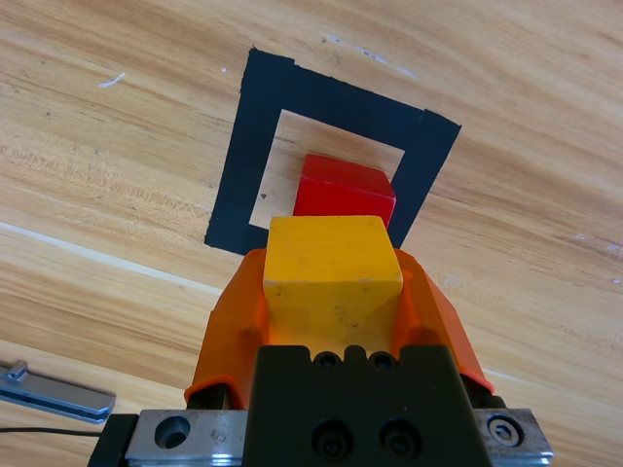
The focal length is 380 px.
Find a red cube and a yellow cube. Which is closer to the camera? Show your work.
Red cube: at (343, 190), depth ≈ 15.3 cm
Yellow cube: at (331, 273), depth ≈ 11.5 cm
Compare the depths: 11.5 < 15.3
Answer: yellow cube
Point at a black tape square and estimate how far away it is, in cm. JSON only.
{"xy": [343, 97], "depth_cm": 17.5}
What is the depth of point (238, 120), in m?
0.181
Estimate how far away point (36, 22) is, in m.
0.167
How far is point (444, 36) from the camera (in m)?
0.162
